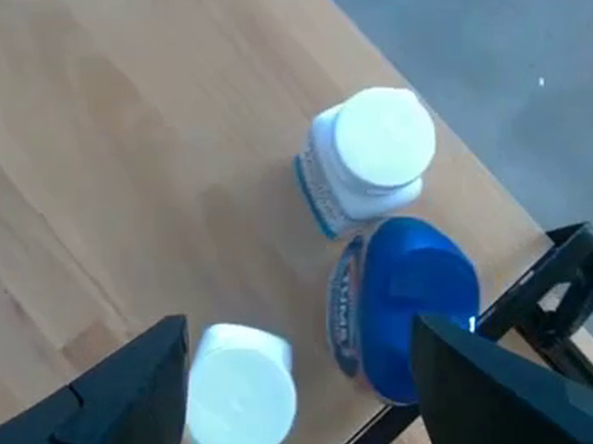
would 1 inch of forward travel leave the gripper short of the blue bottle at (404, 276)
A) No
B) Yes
B
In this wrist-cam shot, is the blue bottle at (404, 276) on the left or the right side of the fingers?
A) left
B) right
B
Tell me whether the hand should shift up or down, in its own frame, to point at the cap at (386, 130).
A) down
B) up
B
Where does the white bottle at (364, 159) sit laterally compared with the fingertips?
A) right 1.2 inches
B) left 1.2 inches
A
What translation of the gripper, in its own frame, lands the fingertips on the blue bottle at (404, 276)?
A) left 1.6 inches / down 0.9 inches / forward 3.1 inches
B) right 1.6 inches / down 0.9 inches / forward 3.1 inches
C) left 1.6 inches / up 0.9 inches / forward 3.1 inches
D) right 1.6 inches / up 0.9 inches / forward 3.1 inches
B
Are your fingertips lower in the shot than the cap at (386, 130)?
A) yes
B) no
A
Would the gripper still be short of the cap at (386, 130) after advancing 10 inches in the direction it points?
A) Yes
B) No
B
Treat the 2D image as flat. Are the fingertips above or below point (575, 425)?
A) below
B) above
B
